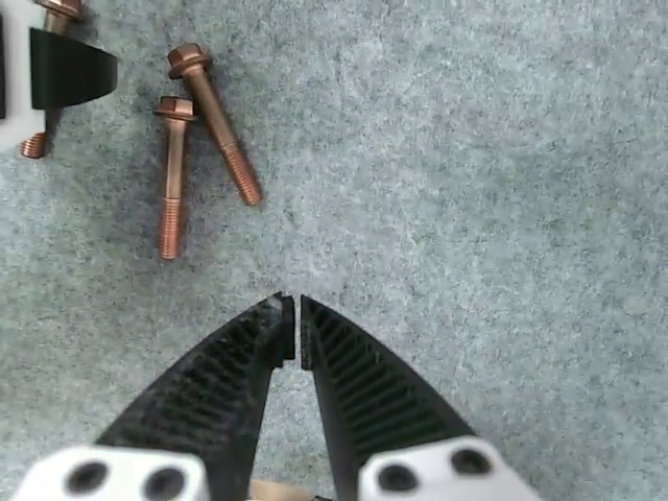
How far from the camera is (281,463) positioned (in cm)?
24.9

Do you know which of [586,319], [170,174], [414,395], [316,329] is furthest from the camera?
[586,319]

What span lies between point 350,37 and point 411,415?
180 mm

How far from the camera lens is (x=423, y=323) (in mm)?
240

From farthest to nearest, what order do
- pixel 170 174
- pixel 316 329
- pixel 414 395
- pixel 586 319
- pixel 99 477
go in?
pixel 586 319, pixel 170 174, pixel 316 329, pixel 414 395, pixel 99 477

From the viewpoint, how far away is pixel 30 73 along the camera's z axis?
0.133m

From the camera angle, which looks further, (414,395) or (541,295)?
(541,295)

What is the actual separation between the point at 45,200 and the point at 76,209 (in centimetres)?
1.5

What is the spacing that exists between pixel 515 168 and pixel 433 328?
88 mm

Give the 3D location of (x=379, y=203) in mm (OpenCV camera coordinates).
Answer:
(25, -20, 229)

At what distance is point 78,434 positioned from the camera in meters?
0.243

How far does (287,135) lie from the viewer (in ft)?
0.730

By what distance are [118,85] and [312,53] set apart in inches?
3.53

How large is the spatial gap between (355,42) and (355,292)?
118 millimetres

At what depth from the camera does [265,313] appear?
12.5cm

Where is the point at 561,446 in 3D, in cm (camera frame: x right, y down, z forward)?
(12.4, 10.7, 25.4)

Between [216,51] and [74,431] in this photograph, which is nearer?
[216,51]

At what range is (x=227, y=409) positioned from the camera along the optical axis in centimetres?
9.2

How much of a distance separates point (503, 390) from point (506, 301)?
48mm

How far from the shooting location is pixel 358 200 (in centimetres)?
22.8

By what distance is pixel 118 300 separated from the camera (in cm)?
23.3

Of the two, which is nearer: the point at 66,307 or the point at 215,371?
the point at 215,371

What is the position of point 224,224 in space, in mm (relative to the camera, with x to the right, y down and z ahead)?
(-50, -10, 229)
